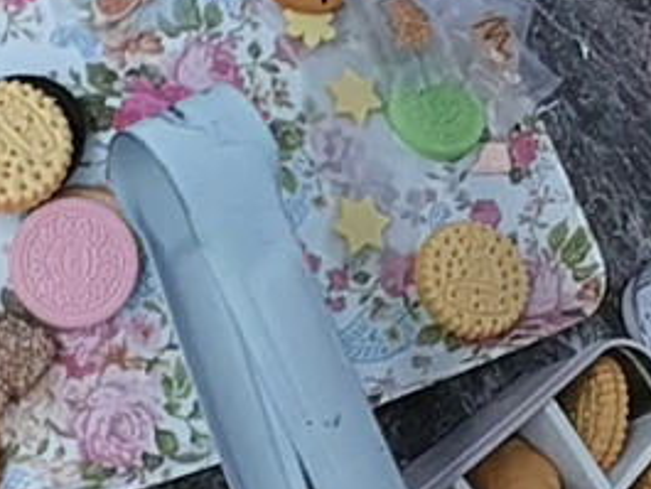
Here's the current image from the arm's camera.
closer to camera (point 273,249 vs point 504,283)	point 273,249
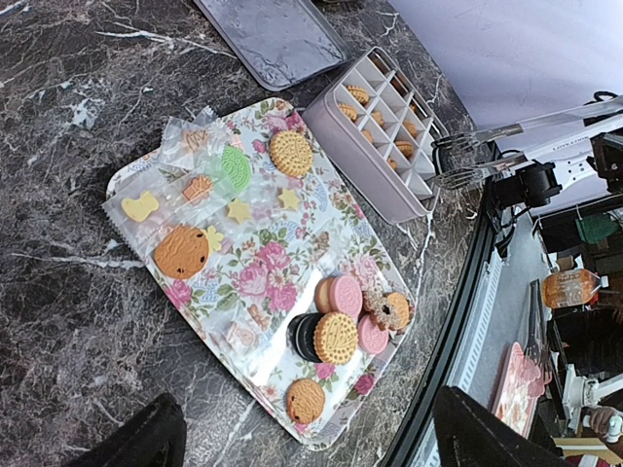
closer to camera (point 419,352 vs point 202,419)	point 202,419
